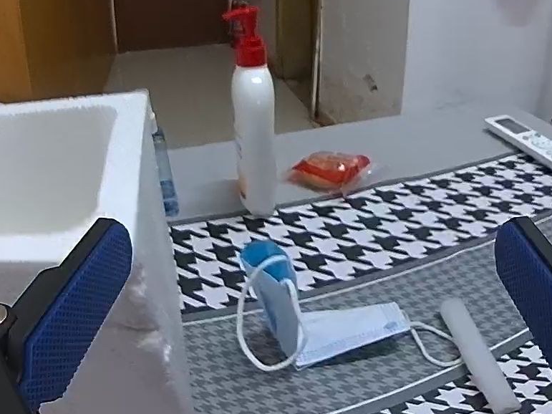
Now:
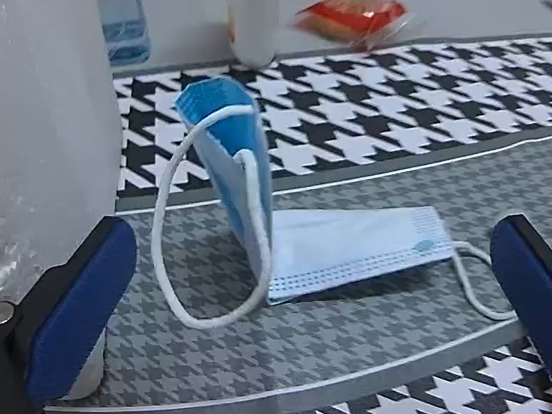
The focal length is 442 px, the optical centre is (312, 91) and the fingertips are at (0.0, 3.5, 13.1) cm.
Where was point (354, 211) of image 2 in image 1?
[345, 310]
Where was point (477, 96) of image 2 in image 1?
[427, 222]
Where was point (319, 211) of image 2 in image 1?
[322, 312]
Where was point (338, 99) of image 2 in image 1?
[325, 236]
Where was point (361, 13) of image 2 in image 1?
[337, 168]
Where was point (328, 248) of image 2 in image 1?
[331, 332]
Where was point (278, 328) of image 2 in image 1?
[304, 383]
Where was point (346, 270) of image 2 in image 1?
[343, 344]
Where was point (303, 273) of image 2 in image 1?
[316, 349]
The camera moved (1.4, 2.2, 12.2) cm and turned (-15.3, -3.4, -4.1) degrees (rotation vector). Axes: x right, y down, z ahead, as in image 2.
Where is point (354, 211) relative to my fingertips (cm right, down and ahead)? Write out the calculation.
Same point in image 1: (345, 310)
Lens distortion: too large to triangulate
Depth ≈ 20.2 cm
Right of the camera ≈ 2.0 cm
Down from the camera ≈ 5.7 cm
From the fingertips = (right, down, depth) - fingertips = (2.0, 5.7, 20.2) - (0.0, 3.5, 13.1) = (2.0, 2.2, 7.1) cm
Between the fingers? no
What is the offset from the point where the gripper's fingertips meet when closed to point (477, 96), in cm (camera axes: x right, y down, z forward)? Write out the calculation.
Same point in image 1: (427, 222)
Lens distortion: small
Corrected for the turn = (427, 222) rotated by (15.3, 3.4, 4.1) degrees = (445, 110)
Disparity in x = 445 - 477 = -32 px
Pixels from centre = 445 - 312 = 133 px
Depth = (focal length · move right - pixels from centre · move ahead) / disparity = (442 · 1.4 - 133 · 12.2) / (-32) = (618.8 - 1622.6) / (-32) = -1003.8 / (-32) = 31.4 cm
Right of the camera ≈ 12.4 cm
Down from the camera ≈ 0.4 cm
From the fingertips = (right, down, depth) - fingertips = (12.4, 0.4, 31.4) - (0.0, 3.5, 13.1) = (12.4, -3.1, 18.3) cm
Between the fingers? no
